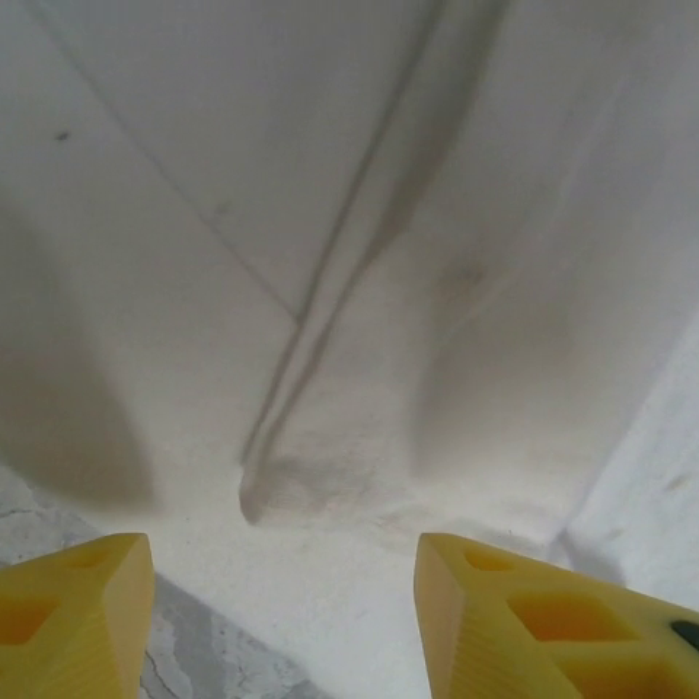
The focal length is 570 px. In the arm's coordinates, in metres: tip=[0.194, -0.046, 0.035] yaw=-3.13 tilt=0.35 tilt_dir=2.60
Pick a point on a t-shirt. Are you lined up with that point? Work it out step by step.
T-shirt: at (283, 219)
Spot straight below the gripper: (244, 454)
Error right in the image ≈ 0.009 m
Error up in the image ≈ 0.049 m
Image right, in the arm's axes = (cos(yaw), sin(yaw)) = (cos(-3.13), sin(-3.13)) = (-1.000, -0.012)
Image up, in the arm's axes = (-sin(yaw), cos(yaw)) = (0.012, -1.000)
Move = error right × image right + error up × image up = 0.009 × (-1.000, -0.012) + 0.049 × (0.012, -1.000) = (-0.008, -0.049) m
Target = tip + move = (0.194, -0.046) + (-0.008, -0.049) = (0.186, -0.095) m
Length of the move = √((-0.008)² + (-0.049)²) = 0.050 m
Lined up (within 0.02 m)? 0.050 ≥ 0.02, so no
